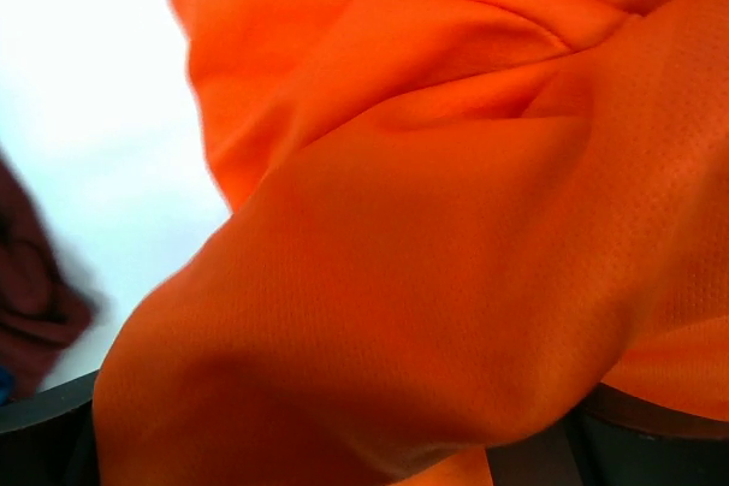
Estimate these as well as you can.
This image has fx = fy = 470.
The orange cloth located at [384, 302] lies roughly 2.8 inches from the fingertips.
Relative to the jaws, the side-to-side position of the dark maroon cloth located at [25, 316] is 5.0 inches to the left.
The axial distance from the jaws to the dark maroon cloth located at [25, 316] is 1.0 inches.
